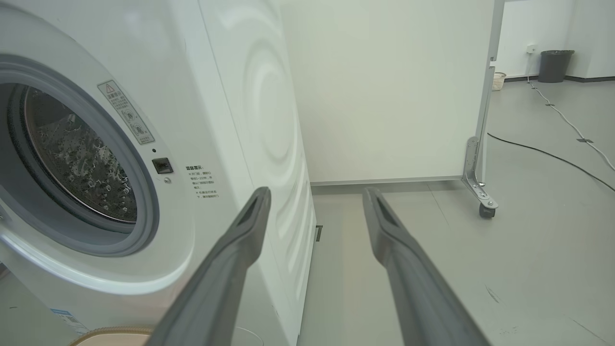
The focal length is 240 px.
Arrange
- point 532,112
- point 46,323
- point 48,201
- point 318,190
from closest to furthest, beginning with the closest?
point 48,201, point 46,323, point 318,190, point 532,112

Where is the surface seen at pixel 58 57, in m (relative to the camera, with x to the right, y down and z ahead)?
(-0.279, -0.151, 0.256)

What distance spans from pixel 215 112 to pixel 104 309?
536mm

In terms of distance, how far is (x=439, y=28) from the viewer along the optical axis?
0.697 m

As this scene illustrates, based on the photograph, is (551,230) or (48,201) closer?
(48,201)

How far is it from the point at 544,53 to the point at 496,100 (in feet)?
3.386

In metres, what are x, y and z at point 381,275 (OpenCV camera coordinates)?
(0.228, 0.248, 0.683)

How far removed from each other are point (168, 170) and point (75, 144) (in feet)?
1.636

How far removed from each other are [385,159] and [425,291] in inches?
36.48

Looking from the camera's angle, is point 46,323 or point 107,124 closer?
point 107,124

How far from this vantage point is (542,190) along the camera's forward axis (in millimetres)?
891

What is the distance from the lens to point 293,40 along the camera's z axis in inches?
30.41

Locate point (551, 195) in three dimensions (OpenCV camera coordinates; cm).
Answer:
(95.1, 2.2, 85.3)

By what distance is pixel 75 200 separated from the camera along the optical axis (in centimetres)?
49.6

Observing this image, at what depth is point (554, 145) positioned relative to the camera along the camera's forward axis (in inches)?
47.04

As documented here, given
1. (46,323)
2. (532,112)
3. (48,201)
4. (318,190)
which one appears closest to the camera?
(48,201)

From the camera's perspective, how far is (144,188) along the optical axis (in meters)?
0.331

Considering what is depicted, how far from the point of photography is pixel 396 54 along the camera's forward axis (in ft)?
2.464

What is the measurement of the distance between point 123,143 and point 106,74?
0.083m

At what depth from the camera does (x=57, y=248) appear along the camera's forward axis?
43.8 centimetres

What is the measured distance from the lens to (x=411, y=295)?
0.064 metres

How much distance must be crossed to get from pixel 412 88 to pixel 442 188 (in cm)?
46.6

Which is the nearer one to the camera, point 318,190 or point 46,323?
point 46,323
